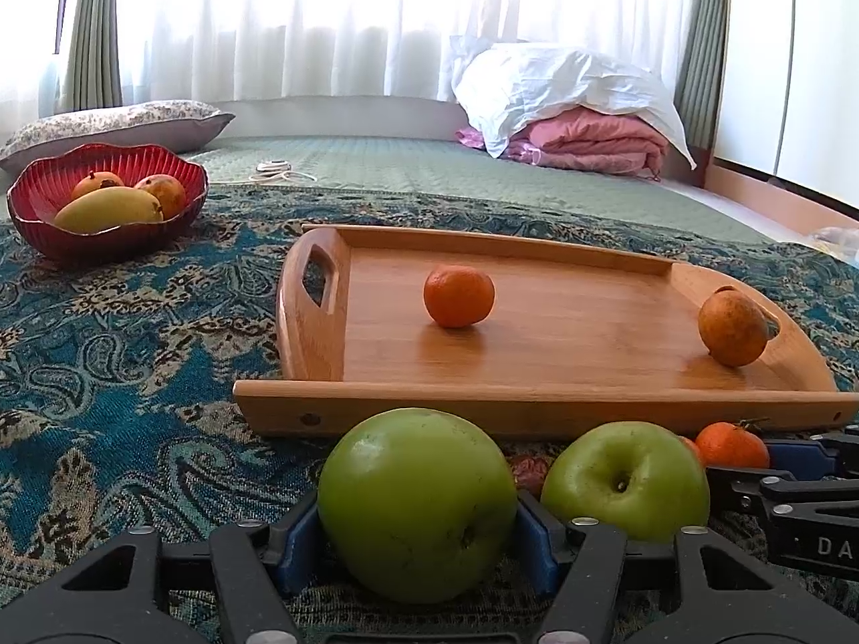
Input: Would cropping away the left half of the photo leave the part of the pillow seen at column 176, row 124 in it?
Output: no
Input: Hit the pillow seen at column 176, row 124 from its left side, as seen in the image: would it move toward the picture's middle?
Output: yes
